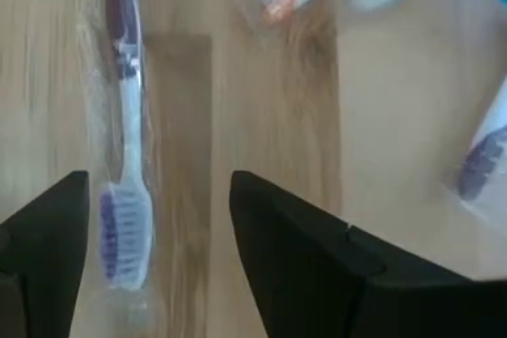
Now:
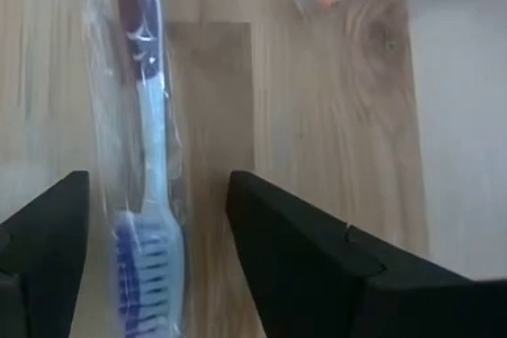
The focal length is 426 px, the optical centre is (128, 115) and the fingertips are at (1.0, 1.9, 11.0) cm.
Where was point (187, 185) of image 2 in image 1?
[157, 163]
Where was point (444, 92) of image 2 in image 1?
[361, 91]
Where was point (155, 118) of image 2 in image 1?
[132, 110]
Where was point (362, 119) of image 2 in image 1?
[296, 113]
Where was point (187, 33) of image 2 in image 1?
[161, 41]
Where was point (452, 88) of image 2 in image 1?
[367, 88]
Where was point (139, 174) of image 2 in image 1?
[119, 153]
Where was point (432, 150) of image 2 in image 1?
[350, 138]
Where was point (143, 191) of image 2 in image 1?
[122, 167]
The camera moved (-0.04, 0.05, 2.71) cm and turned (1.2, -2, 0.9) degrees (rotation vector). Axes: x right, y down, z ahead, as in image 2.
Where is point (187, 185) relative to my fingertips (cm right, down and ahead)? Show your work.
Match in image 1: (157, 163)
Lens distortion: small
Corrected for the turn = (157, 163) rotated by (-1.2, 2, -0.9) degrees = (173, 172)
Shift in x = 173 - 187 = -14 px
Pixels from centre = 173 - 128 = 45 px
Depth = (focal length × move right - pixels from centre × move ahead) / shift = (426 × (-0.04) - 45 × 2.71) / (-14) = (-17.04 - 121.95) / (-14) = -138.99 / (-14) = 9.9 cm
Right of the camera = (x - centre x) × depth / focal length = (187 - 128) × 9.9 / 426 = 1.4 cm
Down from the camera = (y - centre y) × depth / focal length = (185 - 115) × 9.9 / 426 = 1.6 cm
From the fingertips = (right, down, depth) - fingertips = (1.4, 1.6, 9.9) - (1.0, 1.9, 11.0) = (0.4, -0.3, -1.1) cm
Between the fingers? yes
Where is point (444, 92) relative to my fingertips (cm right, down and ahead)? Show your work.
Match in image 1: (361, 91)
Lens distortion: small
Corrected for the turn = (361, 91) rotated by (-1.2, 2, -0.9) degrees = (380, 96)
Shift in x = 380 - 444 = -64 px
Pixels from centre = 380 - 128 = 252 px
Depth = (focal length × move right - pixels from centre × move ahead) / shift = (426 × (-0.04) - 252 × 2.71) / (-64) = (-17.04 - 682.92) / (-64) = -699.96 / (-64) = 10.9 cm
Right of the camera = (x - centre x) × depth / focal length = (444 - 128) × 10.9 / 426 = 8.1 cm
Down from the camera = (y - centre y) × depth / focal length = (92 - 115) × 10.9 / 426 = -0.6 cm
From the fingertips = (right, down, depth) - fingertips = (8.1, -0.6, 10.9) - (1.0, 1.9, 11.0) = (7.1, -2.5, -0.1) cm
Between the fingers? no
